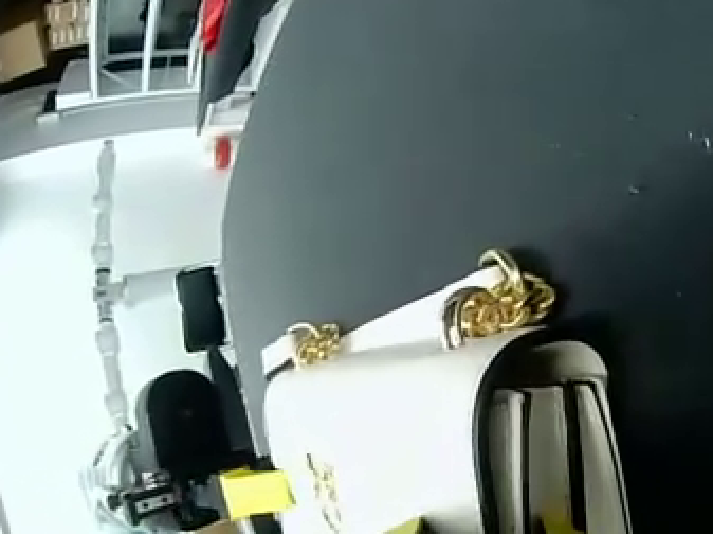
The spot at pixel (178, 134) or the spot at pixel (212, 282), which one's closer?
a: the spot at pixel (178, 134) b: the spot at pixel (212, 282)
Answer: b
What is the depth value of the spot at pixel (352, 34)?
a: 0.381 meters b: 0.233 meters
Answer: b
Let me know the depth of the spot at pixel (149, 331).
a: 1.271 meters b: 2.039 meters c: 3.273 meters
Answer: b
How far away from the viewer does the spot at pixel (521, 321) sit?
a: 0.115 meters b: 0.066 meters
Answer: a
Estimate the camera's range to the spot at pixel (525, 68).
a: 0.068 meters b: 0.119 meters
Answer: b
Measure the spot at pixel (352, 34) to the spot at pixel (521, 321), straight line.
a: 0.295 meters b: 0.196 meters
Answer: b
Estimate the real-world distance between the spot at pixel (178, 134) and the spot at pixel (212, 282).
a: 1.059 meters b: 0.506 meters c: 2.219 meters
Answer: c
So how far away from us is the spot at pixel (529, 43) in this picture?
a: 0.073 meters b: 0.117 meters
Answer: b
